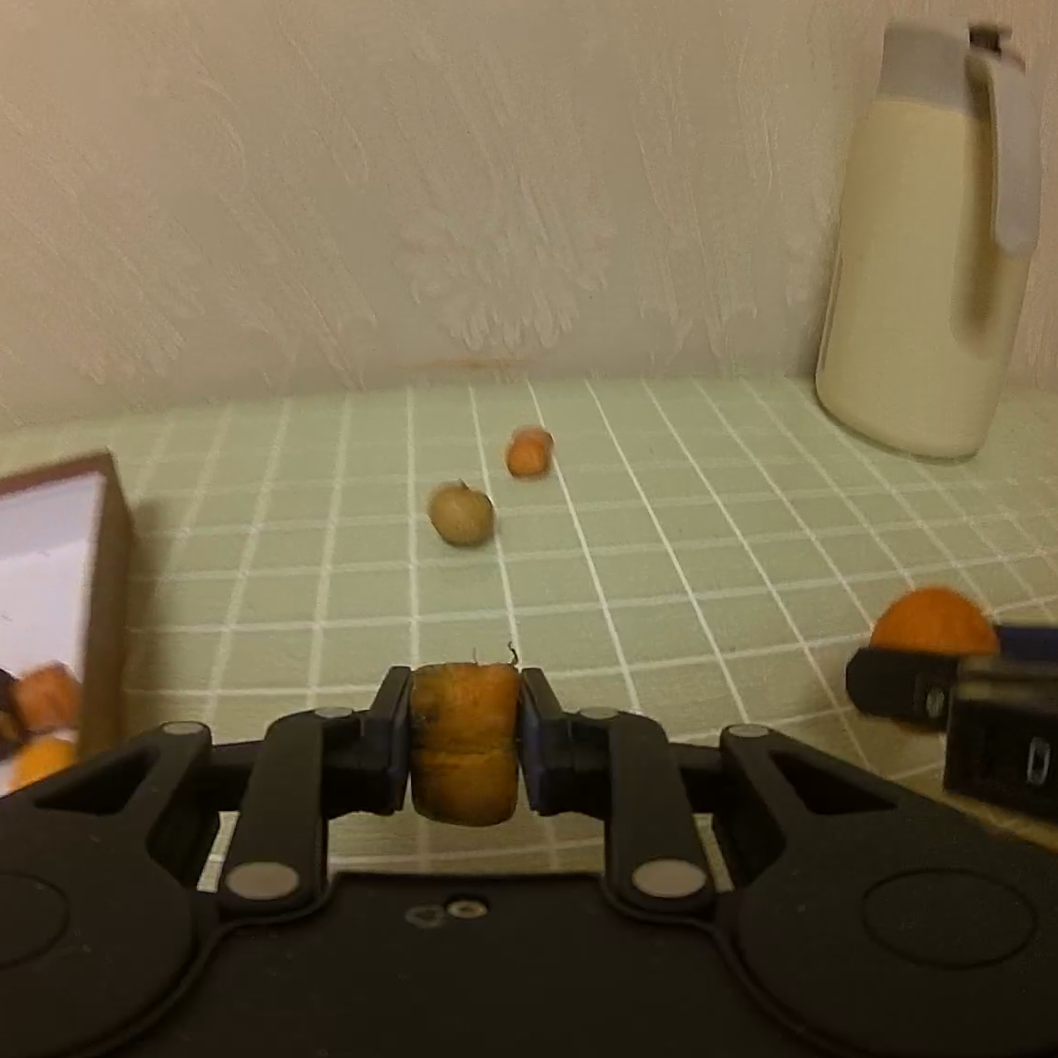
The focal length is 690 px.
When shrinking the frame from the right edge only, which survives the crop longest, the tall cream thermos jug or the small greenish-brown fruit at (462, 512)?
The small greenish-brown fruit

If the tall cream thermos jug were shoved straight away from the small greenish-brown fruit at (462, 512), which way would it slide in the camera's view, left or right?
Right

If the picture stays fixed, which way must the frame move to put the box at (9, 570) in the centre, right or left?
Left

